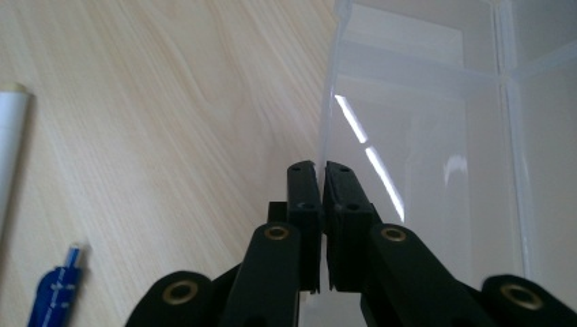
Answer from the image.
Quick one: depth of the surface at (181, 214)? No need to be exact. 17 centimetres from the camera.
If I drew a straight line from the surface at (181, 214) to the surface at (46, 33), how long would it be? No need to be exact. I'd say 15 centimetres.
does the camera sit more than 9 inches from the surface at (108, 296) Nope
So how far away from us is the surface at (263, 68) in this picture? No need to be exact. The camera is 21 centimetres from the surface at (263, 68).
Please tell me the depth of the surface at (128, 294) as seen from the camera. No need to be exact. Close to 15 centimetres.
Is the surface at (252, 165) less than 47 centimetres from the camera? Yep
